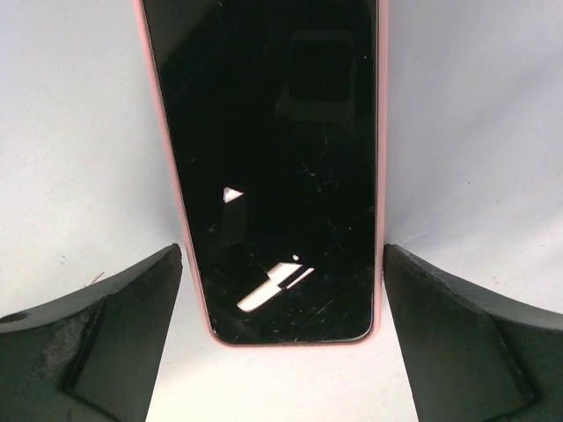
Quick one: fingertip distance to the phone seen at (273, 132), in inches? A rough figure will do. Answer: 2
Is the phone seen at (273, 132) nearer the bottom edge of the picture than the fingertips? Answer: no
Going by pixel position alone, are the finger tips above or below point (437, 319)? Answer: above
